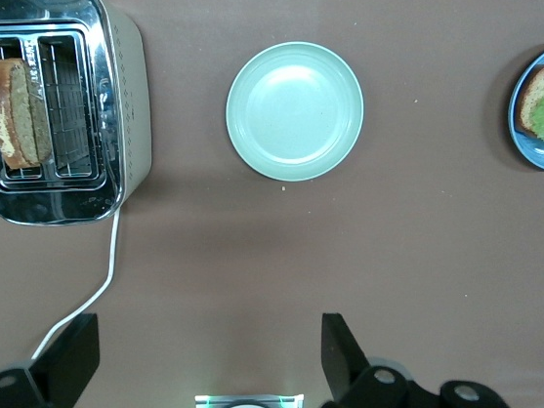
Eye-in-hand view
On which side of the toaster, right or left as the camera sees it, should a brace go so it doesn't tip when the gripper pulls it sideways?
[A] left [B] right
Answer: [B] right
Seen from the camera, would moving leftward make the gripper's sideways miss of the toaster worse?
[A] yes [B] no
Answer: [B] no
